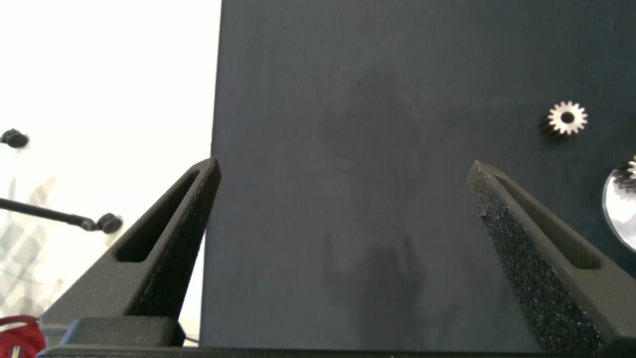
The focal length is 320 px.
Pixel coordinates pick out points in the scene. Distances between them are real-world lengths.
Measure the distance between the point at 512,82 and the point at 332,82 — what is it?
0.248 meters

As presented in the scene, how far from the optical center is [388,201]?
1.452ft

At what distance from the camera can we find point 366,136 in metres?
0.462

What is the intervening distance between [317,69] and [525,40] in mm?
293

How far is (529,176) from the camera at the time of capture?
41.2 centimetres

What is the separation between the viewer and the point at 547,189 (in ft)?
1.331

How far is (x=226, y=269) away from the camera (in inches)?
18.50

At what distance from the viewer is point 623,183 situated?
0.382m

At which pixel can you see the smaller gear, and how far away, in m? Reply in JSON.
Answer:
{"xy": [567, 118], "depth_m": 0.397}

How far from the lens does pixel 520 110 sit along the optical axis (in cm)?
42.7

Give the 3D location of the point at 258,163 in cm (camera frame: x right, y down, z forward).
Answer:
(-8.9, -2.3, 48.7)

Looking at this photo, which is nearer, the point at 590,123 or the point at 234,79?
the point at 590,123

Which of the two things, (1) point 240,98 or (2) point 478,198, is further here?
(1) point 240,98

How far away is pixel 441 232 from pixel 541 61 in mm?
269

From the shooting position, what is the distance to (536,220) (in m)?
0.096

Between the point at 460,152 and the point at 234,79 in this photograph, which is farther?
the point at 234,79

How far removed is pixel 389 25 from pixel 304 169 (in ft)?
0.825

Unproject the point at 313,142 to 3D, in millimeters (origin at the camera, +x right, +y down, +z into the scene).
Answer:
(-6, -53, 476)
